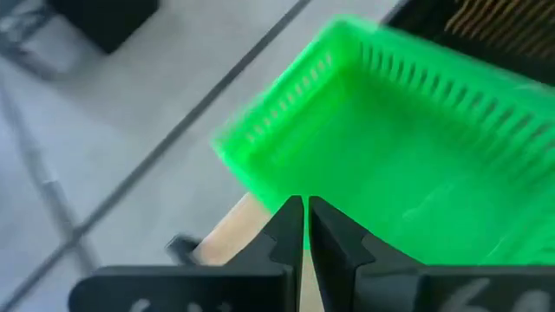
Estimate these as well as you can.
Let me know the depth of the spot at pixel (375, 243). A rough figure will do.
3 in
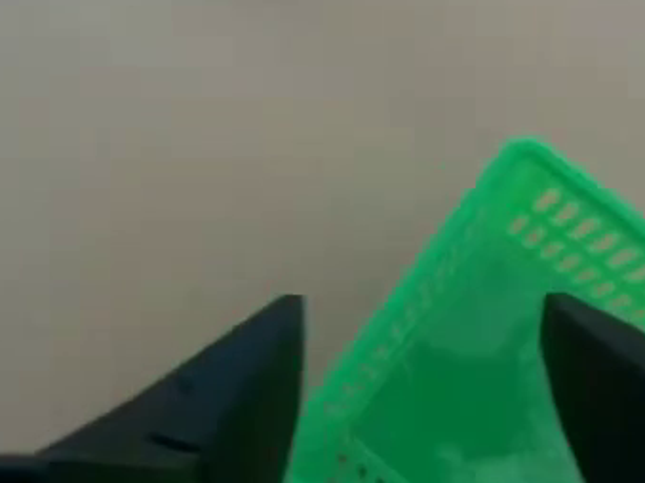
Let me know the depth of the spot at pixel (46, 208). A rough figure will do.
9 in
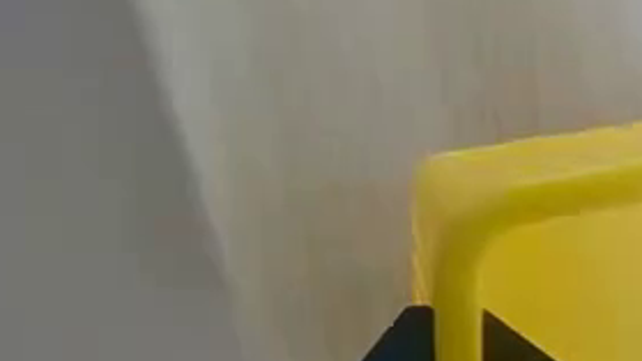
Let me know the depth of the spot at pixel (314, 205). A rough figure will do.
12 in
